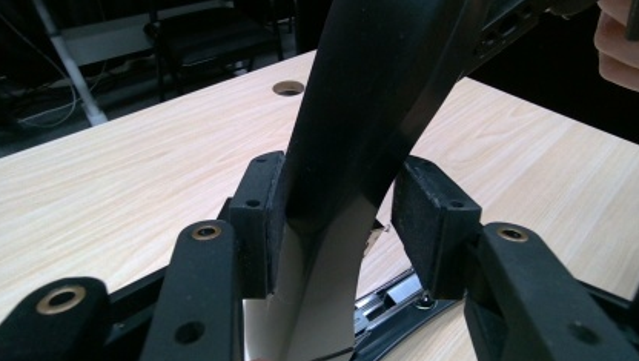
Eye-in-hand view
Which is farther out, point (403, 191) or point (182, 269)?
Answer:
point (403, 191)
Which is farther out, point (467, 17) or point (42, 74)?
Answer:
point (42, 74)
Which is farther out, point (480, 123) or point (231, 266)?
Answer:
point (480, 123)
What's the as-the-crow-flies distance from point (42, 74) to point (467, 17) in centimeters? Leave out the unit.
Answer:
211.7
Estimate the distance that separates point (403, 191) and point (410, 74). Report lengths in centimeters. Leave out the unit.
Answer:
3.7
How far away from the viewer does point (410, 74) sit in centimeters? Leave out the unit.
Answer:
7.4
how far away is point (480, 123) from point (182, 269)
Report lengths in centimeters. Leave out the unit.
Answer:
47.1
